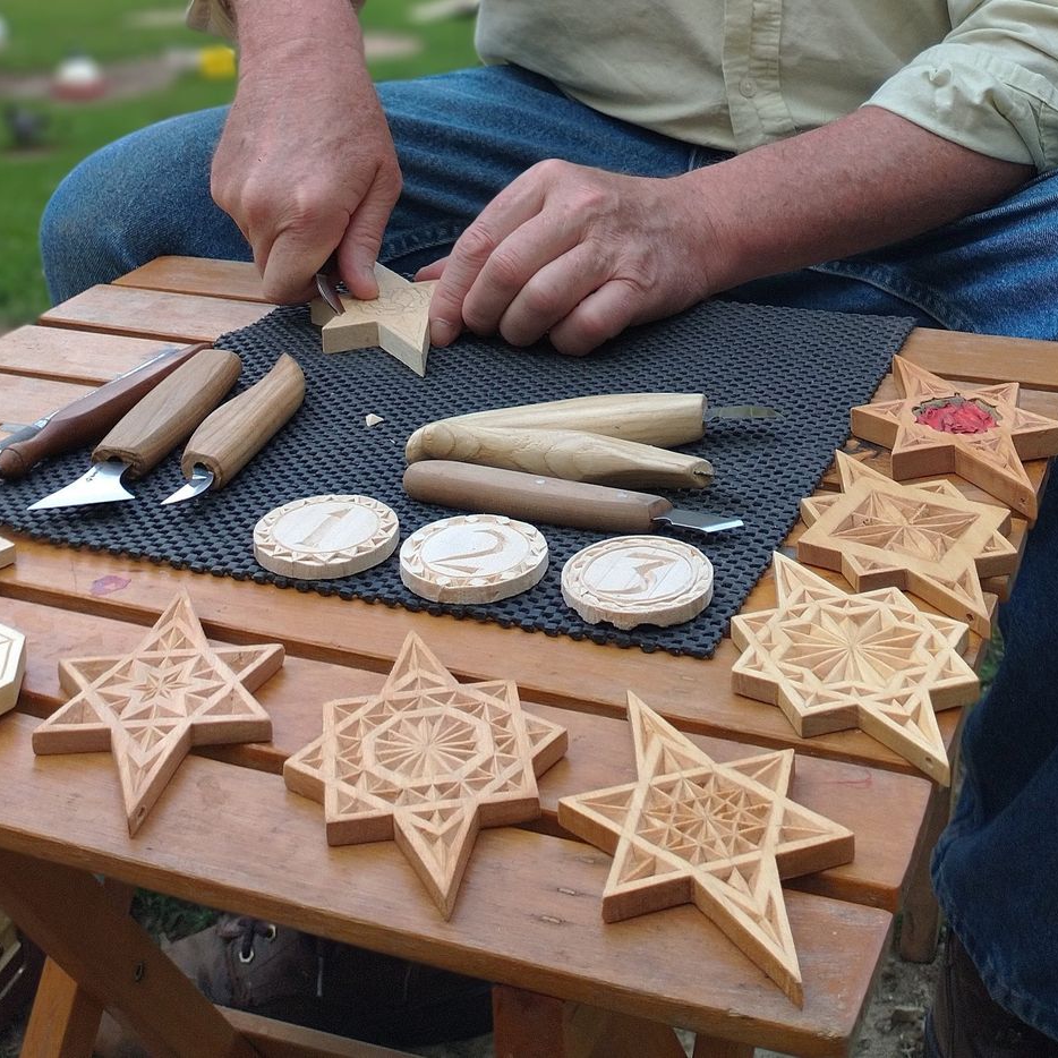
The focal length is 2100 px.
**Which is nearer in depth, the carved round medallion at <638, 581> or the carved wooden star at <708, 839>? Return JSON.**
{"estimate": "carved wooden star"}

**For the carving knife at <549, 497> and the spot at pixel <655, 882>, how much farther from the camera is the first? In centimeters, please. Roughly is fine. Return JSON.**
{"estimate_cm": 21}

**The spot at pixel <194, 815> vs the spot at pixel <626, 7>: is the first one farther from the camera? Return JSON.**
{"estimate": false}

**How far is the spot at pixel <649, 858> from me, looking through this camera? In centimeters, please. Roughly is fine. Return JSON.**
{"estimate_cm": 81}

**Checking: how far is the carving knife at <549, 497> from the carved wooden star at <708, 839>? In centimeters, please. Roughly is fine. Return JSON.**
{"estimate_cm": 24}

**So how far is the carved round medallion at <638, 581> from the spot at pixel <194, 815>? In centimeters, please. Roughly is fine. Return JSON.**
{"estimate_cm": 23}

